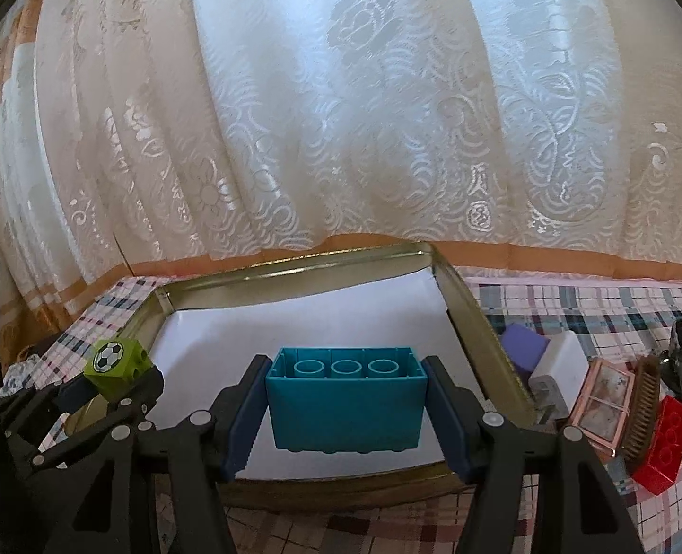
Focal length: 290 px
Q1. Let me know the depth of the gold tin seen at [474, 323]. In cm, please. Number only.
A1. 17.2

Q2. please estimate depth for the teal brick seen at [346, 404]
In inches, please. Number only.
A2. 4.0

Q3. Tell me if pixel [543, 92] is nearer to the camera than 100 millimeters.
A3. No.

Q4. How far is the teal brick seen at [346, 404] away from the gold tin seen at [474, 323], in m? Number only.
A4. 0.111

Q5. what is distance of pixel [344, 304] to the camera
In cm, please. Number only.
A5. 26.5

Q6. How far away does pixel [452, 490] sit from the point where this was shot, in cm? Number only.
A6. 11.1

